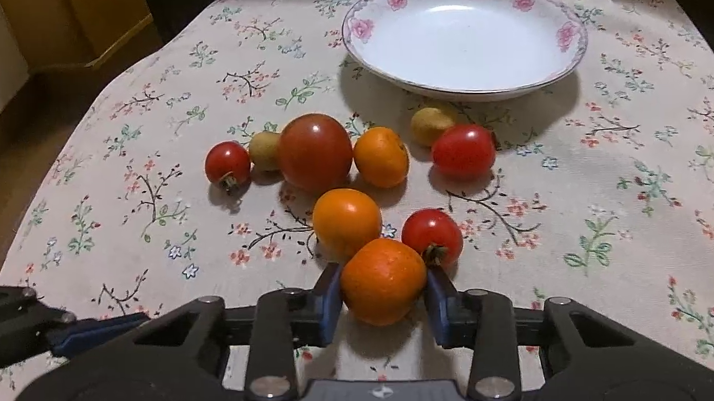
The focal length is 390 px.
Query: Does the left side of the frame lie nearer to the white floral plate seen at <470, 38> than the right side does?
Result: no
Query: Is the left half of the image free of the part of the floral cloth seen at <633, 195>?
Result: yes
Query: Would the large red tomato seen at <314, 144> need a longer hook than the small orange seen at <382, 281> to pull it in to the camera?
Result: yes
